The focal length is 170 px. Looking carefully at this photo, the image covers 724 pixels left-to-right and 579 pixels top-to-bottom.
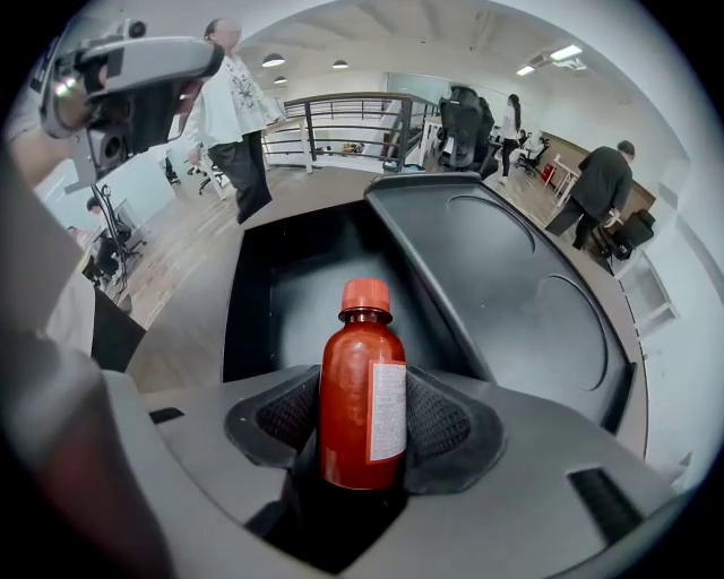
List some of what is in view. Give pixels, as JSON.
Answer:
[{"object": "small red bottle", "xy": [362, 390]}, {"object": "box", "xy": [244, 305]}]

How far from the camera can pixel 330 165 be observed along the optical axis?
7.410 feet
